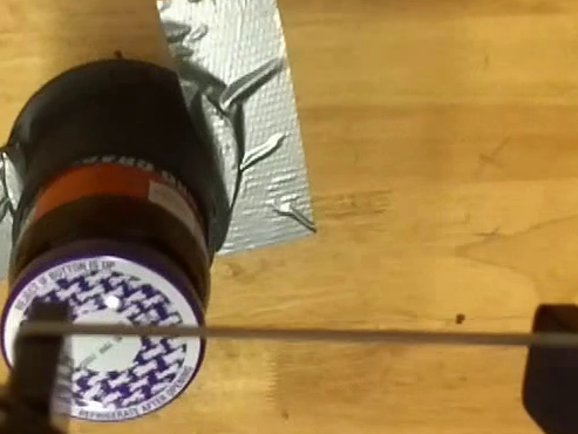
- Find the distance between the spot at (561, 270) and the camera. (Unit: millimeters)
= 450
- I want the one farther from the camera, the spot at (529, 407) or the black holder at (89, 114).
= black holder at (89, 114)
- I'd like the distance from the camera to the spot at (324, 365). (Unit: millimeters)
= 460
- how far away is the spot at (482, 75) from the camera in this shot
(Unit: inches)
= 15.7
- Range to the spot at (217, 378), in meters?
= 0.456
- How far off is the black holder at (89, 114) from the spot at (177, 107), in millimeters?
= 43
